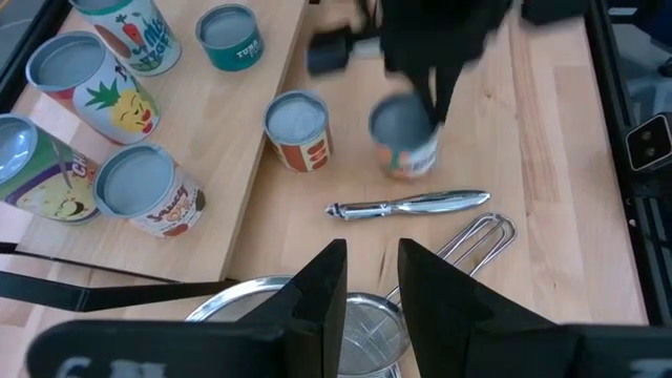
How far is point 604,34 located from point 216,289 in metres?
0.536

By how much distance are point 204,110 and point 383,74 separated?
0.213 meters

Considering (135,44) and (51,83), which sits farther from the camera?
(135,44)

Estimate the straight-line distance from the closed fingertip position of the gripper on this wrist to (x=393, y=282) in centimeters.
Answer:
22.1

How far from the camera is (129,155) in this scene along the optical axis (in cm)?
27.3

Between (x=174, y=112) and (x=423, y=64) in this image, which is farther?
(x=174, y=112)

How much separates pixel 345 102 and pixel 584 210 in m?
0.275

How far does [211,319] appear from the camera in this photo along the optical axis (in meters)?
0.255

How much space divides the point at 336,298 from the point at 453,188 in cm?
30.4

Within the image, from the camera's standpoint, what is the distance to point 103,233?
30.6 centimetres

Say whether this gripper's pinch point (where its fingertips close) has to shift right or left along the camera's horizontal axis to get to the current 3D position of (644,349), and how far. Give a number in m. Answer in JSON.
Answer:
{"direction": "right", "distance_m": 0.022}

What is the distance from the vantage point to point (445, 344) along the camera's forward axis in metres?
0.069

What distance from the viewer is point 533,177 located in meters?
0.351

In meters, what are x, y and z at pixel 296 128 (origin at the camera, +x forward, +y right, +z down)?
(0.333, -0.042, -0.063)

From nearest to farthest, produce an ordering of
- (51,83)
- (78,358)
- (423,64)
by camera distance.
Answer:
1. (78,358)
2. (423,64)
3. (51,83)

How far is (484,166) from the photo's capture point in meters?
0.359

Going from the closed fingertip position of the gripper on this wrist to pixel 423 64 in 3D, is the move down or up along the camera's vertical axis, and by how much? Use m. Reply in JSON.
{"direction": "up", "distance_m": 0.106}

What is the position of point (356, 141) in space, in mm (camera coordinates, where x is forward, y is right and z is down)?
(380, 19, -58)

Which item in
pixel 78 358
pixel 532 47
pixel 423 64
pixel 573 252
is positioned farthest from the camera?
pixel 532 47

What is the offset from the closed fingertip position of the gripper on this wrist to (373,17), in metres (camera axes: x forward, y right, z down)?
(0.135, 0.014, -0.146)

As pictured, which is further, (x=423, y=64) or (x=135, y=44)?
(x=135, y=44)

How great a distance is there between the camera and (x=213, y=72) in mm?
371

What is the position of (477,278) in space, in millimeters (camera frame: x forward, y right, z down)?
(315, 128, 80)

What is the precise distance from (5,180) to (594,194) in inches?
19.81

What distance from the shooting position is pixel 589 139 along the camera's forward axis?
1.200ft

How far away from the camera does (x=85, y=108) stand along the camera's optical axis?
27.9 cm

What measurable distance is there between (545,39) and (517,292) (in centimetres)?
32.2
